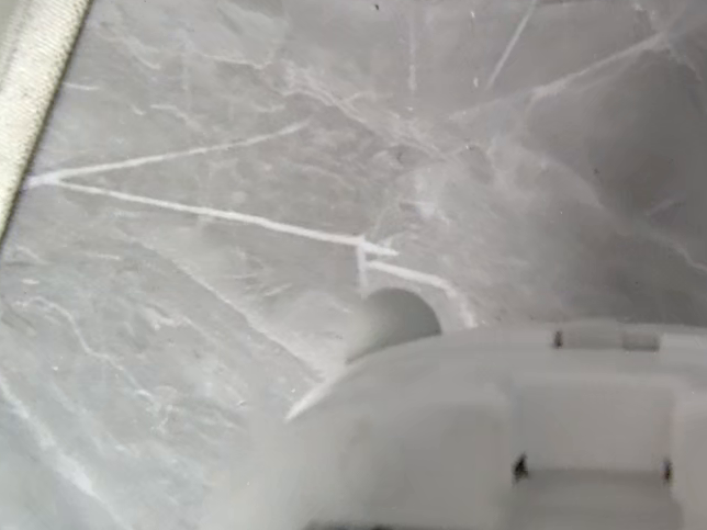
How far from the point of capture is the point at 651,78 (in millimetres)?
138

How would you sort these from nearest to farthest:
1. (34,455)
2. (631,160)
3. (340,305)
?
(631,160) < (340,305) < (34,455)

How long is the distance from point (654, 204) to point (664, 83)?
0.022 m

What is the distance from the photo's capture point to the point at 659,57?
13.7cm

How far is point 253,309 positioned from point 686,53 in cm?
10.9

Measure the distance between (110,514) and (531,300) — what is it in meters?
0.119

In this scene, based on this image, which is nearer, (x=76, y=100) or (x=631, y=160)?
(x=631, y=160)

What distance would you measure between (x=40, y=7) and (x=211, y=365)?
0.271 ft

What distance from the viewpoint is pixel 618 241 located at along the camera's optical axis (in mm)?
143

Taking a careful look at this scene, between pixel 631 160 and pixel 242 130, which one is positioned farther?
pixel 242 130

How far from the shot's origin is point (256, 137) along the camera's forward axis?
0.178 meters

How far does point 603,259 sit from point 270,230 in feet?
0.248

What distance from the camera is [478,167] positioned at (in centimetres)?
15.5

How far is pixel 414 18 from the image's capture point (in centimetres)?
16.0

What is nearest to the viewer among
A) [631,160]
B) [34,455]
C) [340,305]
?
[631,160]

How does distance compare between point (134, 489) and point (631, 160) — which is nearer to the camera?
point (631, 160)

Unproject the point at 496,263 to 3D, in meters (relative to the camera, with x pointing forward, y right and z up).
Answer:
(0.155, 0.031, 0.000)

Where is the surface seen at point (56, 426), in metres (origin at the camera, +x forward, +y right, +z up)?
(0.209, -0.068, -0.038)

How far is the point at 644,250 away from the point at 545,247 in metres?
0.021

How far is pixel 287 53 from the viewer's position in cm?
17.3

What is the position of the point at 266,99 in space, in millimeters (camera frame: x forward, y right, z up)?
(177, -16, 34)

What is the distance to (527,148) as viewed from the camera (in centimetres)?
15.0

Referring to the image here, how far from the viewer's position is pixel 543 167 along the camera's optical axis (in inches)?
5.86
